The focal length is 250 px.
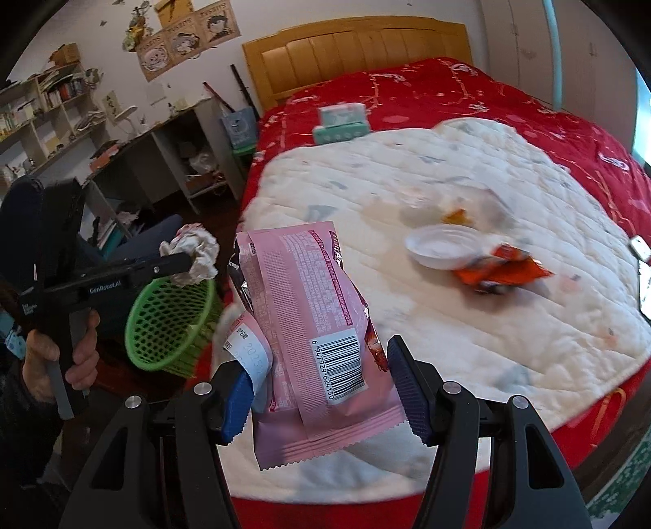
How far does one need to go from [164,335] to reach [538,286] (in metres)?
0.76

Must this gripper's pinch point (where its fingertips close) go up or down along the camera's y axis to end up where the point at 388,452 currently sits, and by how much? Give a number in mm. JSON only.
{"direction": "down", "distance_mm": 90}

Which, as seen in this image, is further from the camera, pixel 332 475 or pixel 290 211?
pixel 290 211

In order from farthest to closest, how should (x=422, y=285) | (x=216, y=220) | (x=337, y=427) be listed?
1. (x=216, y=220)
2. (x=422, y=285)
3. (x=337, y=427)

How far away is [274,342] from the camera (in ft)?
0.34

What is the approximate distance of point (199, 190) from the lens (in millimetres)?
1572

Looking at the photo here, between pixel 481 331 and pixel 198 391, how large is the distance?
0.23 meters

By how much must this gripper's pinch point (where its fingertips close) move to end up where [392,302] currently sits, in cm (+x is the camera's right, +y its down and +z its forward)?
(6.6, -1.2, 11.2)

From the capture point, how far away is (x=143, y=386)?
0.77m

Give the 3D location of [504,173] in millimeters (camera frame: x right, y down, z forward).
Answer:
(364, -209, 380)

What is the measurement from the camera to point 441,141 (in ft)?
1.65

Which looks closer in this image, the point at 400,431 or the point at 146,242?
the point at 400,431

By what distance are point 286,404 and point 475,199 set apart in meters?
0.39

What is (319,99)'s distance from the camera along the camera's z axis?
114.8cm

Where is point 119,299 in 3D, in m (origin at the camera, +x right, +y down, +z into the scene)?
(-0.517, 0.057, 0.470)

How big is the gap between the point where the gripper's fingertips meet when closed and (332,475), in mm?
104

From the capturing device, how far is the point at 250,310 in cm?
10.5

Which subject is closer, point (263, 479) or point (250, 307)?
point (250, 307)

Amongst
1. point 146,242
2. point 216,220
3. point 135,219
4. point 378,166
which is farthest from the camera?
point 135,219

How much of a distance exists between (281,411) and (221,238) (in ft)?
4.78

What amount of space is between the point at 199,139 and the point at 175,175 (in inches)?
12.86

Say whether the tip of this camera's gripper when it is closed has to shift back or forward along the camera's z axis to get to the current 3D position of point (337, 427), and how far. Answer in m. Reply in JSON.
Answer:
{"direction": "back", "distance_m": 0.028}

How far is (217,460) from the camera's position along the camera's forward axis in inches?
1.80

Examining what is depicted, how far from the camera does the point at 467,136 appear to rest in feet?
1.68

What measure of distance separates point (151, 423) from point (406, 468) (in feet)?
0.53

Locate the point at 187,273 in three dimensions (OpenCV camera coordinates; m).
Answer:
(-0.137, -0.003, 0.223)

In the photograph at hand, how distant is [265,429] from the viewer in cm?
9.6
